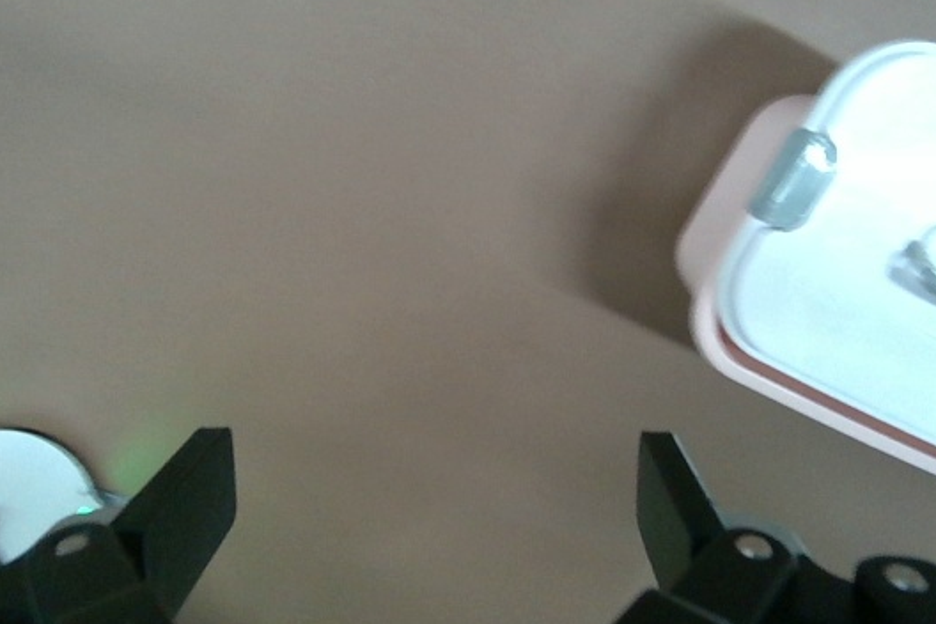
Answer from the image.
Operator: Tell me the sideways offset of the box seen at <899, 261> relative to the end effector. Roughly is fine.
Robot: right 0.29m
